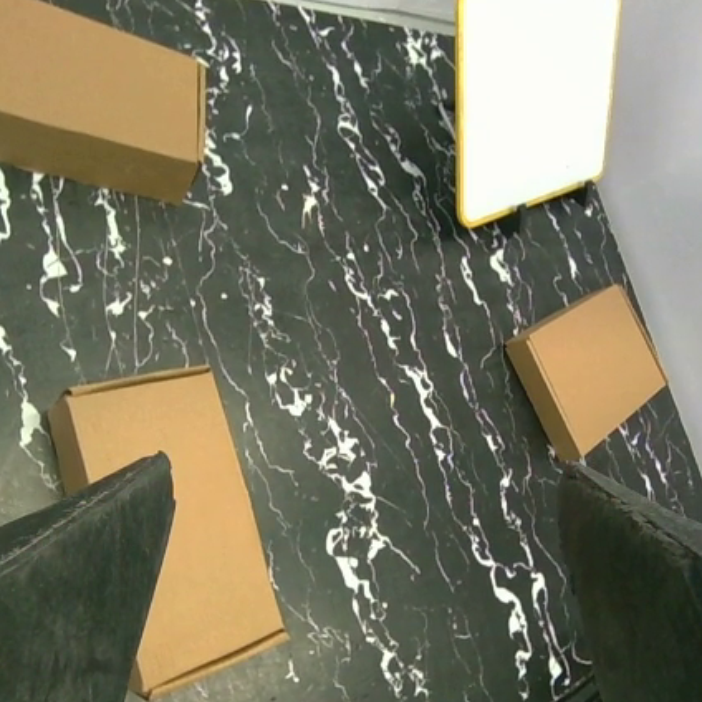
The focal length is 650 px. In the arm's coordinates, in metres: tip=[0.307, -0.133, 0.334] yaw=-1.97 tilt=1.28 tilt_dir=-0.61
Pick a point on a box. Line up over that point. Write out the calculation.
Box: pixel (22, 81)
Going straight down, the gripper lands at: (71, 564)
Gap right in the picture: about -0.085 m
Gap up in the picture: about 0.288 m
Picture right, in the arm's axes = (cos(yaw), sin(yaw)) = (cos(-1.97), sin(-1.97)) = (-0.389, -0.921)
Picture up, in the arm's axes = (-sin(yaw), cos(yaw)) = (0.921, -0.389)
Move = gap right * picture right + gap up * picture up = -0.085 * (-0.389, -0.921) + 0.288 * (0.921, -0.389) = (0.298, -0.034) m
Goal = tip + move = (0.307, -0.133) + (0.298, -0.034) = (0.605, -0.167) m
Distance to move = sqrt(0.298^2 + (-0.034)^2) = 0.300 m
Already lined up (within 0.02 m)? 0.300 >= 0.02, so no
